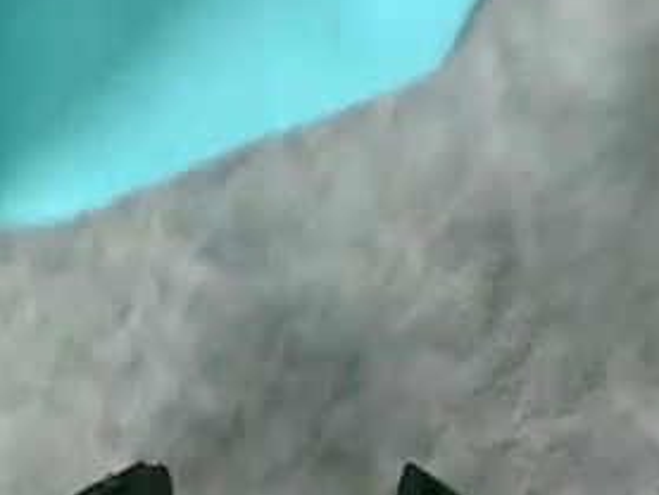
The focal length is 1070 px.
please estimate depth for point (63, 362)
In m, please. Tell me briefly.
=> The estimated depth of point (63, 362) from the camera is 0.121 m.
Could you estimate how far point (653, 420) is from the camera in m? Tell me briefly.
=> Seen from the camera, point (653, 420) lies at a depth of 0.133 m.
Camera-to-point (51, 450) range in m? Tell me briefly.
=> The estimated depth of point (51, 450) from the camera is 0.124 m.
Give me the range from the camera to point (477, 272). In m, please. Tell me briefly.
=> Measured from the camera, point (477, 272) is 0.125 m away.
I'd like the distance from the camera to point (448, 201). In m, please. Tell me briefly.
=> Seen from the camera, point (448, 201) lies at a depth of 0.122 m.
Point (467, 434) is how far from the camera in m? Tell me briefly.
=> From where the picture was taken, point (467, 434) is about 0.130 m away.
